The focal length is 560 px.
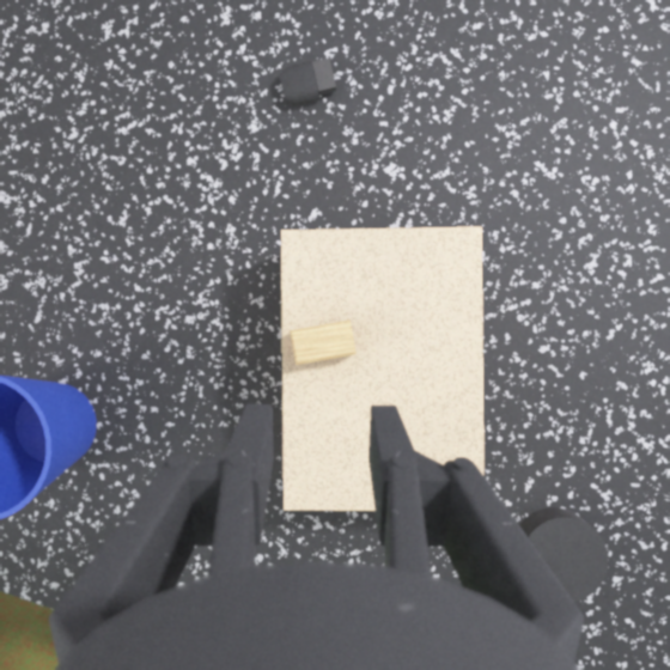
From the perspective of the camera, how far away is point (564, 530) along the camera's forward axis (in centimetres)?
38.7

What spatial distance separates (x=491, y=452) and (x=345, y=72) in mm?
302

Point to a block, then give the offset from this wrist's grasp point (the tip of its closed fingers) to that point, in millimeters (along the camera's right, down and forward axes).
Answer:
[323, 342], offset (-2, -26, 148)

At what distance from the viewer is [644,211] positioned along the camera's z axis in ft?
1.337

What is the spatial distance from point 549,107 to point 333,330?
0.801 ft

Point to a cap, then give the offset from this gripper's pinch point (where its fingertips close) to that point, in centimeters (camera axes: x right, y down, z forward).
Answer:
[568, 549], offset (16.6, 11.8, 21.1)

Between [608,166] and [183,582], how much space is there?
0.440 meters

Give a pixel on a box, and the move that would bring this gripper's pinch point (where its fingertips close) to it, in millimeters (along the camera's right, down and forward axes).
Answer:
(396, 360), offset (42, -15, 165)

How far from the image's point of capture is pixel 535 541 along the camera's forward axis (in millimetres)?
388

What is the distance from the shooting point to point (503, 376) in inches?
16.22

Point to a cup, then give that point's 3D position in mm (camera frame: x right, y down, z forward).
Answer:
(28, 437), at (-232, 77, 423)

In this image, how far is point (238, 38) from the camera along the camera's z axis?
1.376ft

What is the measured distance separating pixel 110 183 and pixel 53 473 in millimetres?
214

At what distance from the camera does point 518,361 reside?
412mm

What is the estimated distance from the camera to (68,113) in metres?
0.425

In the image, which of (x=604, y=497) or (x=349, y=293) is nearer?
(x=349, y=293)

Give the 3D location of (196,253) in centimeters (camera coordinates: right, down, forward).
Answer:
(-10.4, -6.2, 42.1)

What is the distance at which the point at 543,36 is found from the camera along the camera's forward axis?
1.346ft

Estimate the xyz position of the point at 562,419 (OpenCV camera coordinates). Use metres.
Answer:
(0.167, 0.062, 0.410)

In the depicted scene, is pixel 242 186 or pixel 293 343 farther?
pixel 242 186

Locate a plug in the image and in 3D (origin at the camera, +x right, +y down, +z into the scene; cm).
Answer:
[308, 81], at (-1.9, -18.1, 40.1)
